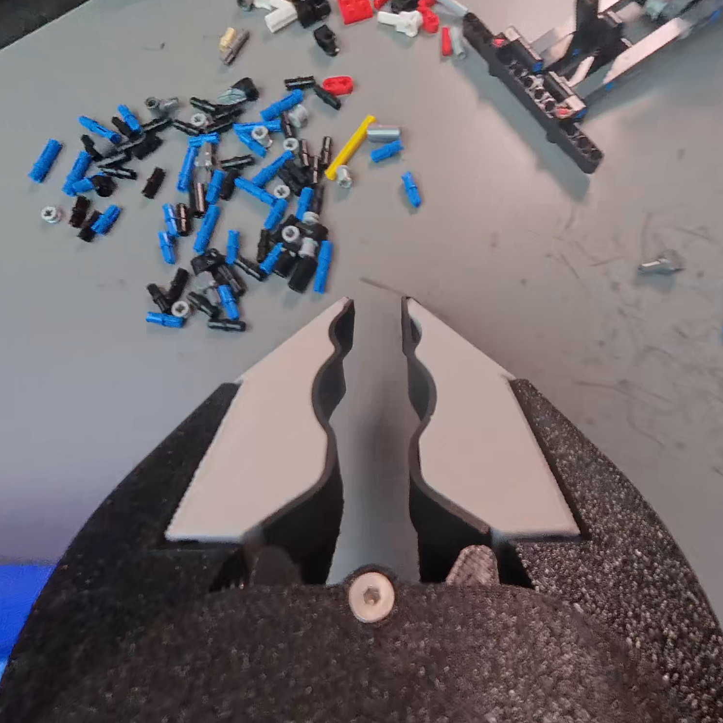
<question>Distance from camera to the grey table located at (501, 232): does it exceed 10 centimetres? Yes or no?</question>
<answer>yes</answer>
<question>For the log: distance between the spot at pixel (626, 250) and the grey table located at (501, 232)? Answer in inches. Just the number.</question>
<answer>2.2</answer>
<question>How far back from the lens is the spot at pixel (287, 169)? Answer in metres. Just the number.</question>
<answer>0.190</answer>
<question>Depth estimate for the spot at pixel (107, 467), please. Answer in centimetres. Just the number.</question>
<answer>17.8</answer>
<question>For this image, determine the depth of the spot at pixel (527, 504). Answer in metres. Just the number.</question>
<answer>0.067</answer>
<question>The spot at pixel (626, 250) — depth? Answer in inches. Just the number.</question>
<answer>6.4</answer>
